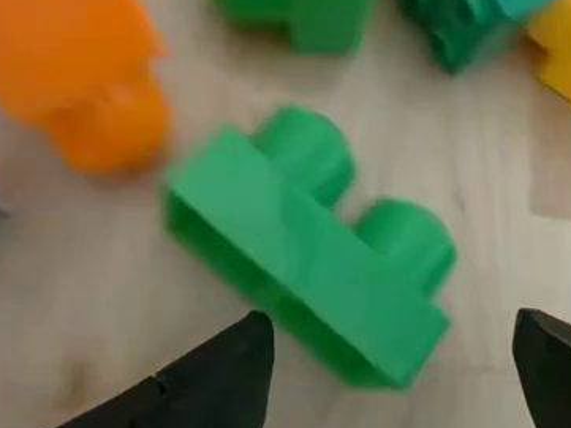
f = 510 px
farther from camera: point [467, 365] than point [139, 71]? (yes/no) Yes.
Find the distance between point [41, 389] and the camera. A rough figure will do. Roughly 12cm from the viewpoint.
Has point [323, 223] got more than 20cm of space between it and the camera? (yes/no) No.
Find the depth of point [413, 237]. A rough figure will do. It's roughly 12cm from the lens.
